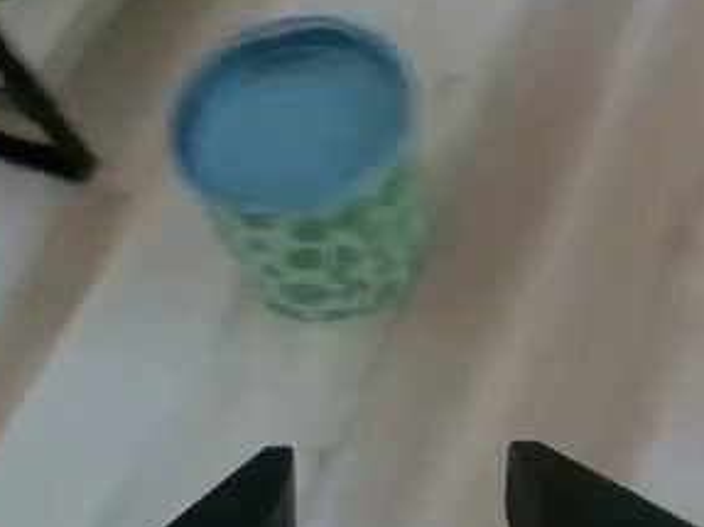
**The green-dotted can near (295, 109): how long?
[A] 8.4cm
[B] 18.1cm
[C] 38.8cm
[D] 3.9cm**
A

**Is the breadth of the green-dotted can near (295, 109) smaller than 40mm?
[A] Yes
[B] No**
B

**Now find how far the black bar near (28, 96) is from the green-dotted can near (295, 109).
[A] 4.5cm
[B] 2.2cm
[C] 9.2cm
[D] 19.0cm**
C

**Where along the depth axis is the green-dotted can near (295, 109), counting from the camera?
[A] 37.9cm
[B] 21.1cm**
B

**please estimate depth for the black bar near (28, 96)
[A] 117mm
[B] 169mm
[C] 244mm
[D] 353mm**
C

